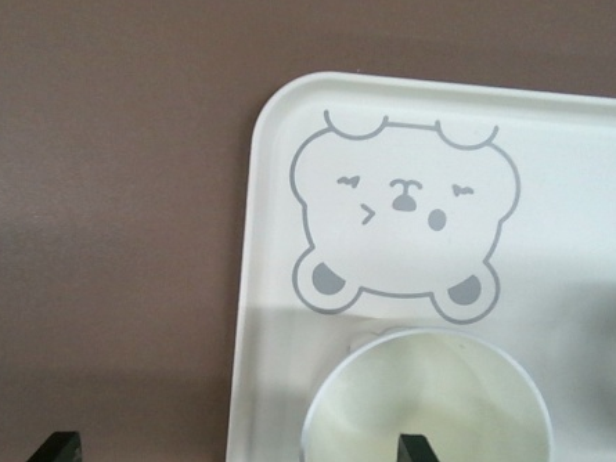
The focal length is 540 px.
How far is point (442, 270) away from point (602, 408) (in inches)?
3.93

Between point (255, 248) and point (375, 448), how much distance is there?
4.06 inches

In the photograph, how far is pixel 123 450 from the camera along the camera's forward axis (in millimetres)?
236

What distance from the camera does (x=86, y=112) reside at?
238 millimetres

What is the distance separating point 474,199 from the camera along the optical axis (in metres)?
0.247

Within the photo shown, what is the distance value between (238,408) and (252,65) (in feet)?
0.504

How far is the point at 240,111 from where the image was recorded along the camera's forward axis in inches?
9.58

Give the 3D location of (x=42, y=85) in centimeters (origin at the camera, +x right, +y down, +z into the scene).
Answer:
(-12.0, -6.6, 23.7)

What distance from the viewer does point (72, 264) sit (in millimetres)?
236

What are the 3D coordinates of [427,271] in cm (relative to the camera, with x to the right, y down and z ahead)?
(5.3, 1.9, 24.5)

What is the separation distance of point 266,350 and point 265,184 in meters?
0.074

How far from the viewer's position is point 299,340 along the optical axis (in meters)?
0.240

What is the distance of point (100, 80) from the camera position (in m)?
0.239

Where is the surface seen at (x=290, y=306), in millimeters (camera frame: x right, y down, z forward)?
(-8, 34, 240)

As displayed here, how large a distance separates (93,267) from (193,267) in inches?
1.78

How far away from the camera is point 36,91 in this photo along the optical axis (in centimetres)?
23.6

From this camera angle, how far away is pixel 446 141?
9.70 inches

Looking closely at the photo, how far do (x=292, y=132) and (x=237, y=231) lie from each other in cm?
5.1
